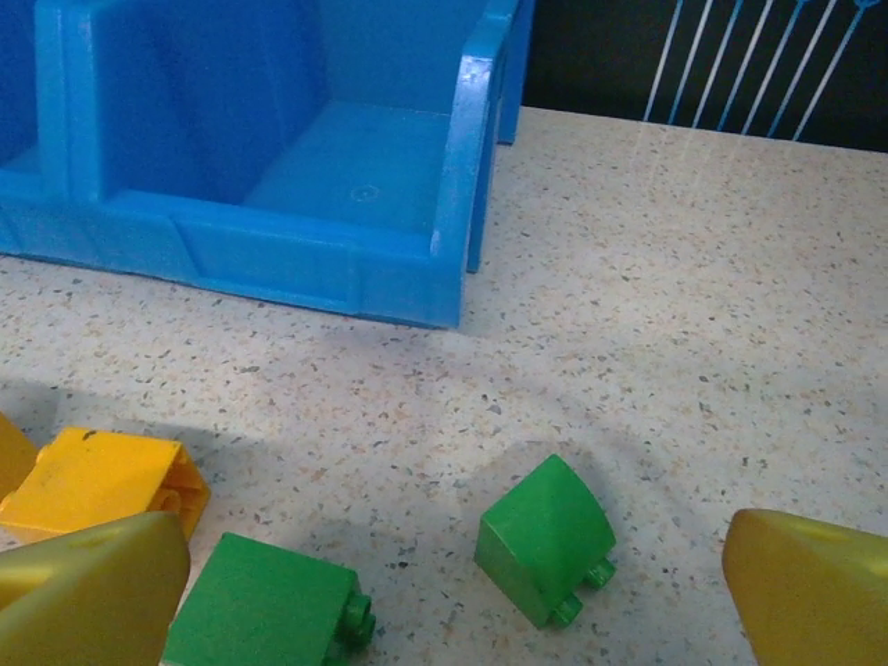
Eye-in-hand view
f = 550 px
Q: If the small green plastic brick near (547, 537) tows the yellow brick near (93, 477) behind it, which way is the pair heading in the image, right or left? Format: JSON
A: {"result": "right"}
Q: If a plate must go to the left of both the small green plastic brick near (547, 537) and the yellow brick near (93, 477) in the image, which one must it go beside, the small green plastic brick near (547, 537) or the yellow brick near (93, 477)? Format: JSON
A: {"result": "the yellow brick"}
